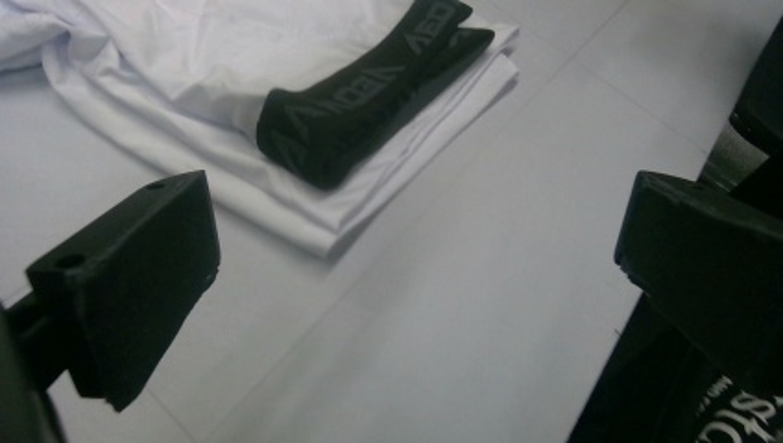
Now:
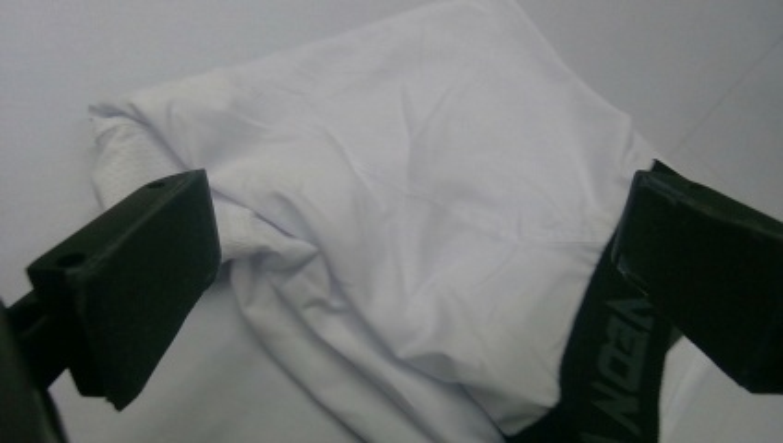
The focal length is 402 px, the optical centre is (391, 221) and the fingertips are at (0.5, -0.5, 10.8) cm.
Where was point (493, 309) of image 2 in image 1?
[261, 75]
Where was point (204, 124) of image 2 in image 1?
out of view
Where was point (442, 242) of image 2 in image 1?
[226, 41]
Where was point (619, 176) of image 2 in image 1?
[397, 2]
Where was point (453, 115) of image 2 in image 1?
out of view
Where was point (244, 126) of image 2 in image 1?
out of view
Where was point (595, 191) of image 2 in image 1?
[374, 10]
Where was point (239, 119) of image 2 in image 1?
out of view
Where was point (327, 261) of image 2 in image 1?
[114, 41]
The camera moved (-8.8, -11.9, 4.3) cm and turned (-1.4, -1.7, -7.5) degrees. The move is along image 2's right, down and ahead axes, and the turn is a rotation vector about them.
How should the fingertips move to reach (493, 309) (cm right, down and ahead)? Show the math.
Match in image 1: (261, 75)
Lens distortion: small
Without the rotation = (261, 75) rotated by (1.4, 1.7, 7.5) degrees = (294, 50)
Shift in y = 50 − 309 = -259 px
Pixels from centre = 50 − 221 = -171 px
Depth = (focal length × move down − pixels from centre × move ahead) ÷ shift = (402 × (-11.9) − (-171) × 4.3) ÷ (-259) = (-4783.8 − (-735.3)) ÷ (-259) = -4048.5 ÷ (-259) = 15.6 cm
Right of the camera = (x − centre x) × depth ÷ focal length = (493 − 391) × 15.6 ÷ 402 = 4.0 cm
Down from the camera = (y − centre y) × depth ÷ focal length = (309 − 221) × 15.6 ÷ 402 = 3.4 cm
From the fingertips = (right, down, depth) − fingertips = (4.0, 3.4, 15.6) − (0.5, -0.5, 10.8) = (3.5, 3.9, 4.8) cm
Would closing now pinch that exact spot? no
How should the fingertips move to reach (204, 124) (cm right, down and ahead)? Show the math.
Match in image 1: out of view, so can't triangulate
Depth ≈ 15.5 cm
Right of the camera = (x − centre x) × depth ÷ focal length = (204 − 391) × 15.5 ÷ 402 = -7.2 cm
Down from the camera = (y − centre y) × depth ÷ focal length = (124 − 221) × 15.5 ÷ 402 = -3.7 cm
From the fingertips = (right, down, depth) − fingertips = (-7.2, -3.7, 15.5) − (0.5, -0.5, 10.8) = (-7.7, -3.2, 4.7) cm
Would closing now pinch that exact spot? no
